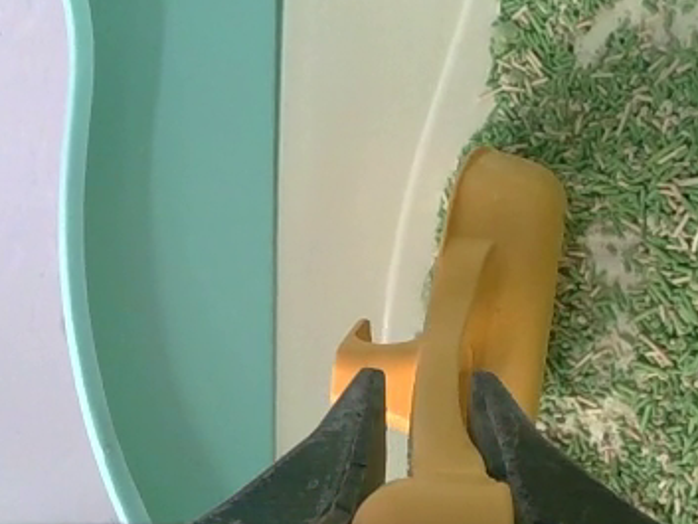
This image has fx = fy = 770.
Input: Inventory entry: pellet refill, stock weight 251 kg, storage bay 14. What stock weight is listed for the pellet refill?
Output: 251 kg
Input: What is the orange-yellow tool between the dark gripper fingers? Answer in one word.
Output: Scoop
Input: I need to know: is the spot at x=261, y=396 over 30 inches from the camera? Answer in JSON.
Output: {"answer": false}
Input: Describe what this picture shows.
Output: A gripper with dark fingers holds an orange-yellow scoop over green and tan pellets in a cream tray with a teal rim.
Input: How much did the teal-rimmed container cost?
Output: The photo can't tell me what it cost.
Input: How far back from the lens is the spot at x=301, y=16 (inches)? Answer in JSON.
Output: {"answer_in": 10.3}
